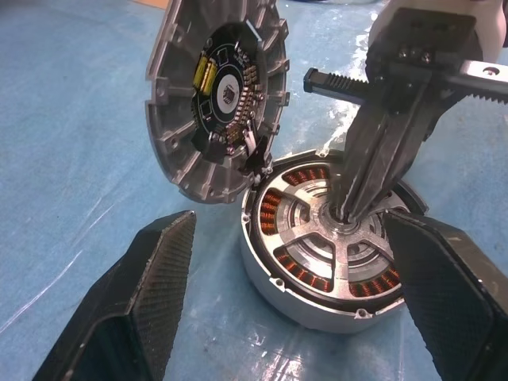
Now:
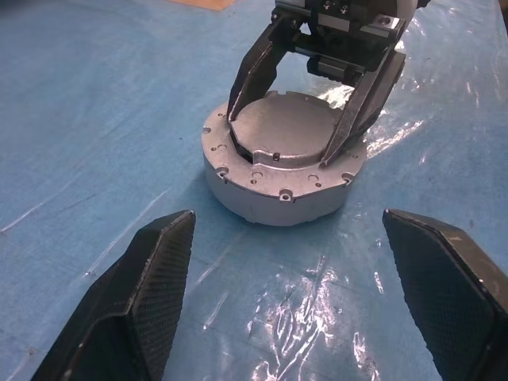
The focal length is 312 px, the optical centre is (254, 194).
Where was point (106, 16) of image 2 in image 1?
[96, 28]
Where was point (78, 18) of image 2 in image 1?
[62, 30]
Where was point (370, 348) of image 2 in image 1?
out of view
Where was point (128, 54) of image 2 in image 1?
[125, 79]
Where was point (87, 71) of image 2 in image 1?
[79, 102]
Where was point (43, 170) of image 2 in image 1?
[33, 248]
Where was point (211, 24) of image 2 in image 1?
hidden
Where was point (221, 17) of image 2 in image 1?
hidden
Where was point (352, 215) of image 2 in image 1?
hidden
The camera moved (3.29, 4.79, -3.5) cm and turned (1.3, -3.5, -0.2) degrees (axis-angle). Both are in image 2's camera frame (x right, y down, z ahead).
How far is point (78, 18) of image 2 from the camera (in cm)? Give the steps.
Match in image 1: (62, 30)
Lens distortion: small
With the camera's turn undone = (62, 30) rotated by (-1.3, 3.5, 0.2) degrees = (90, 44)
Disparity in y = 44 - 18 = 26 px
Pixels from centre = 44 - 194 = -150 px
Depth = (focal length · move down - pixels from centre · move ahead) / disparity = (312 · 4.79 - (-150) · (-3.5)) / 26 = (1494.48 - 525) / 26 = 969.48 / 26 = 37.3 cm
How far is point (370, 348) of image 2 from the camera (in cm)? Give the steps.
Match in image 1: out of view, so can't triangulate
Depth by eye ≈ 13.8 cm
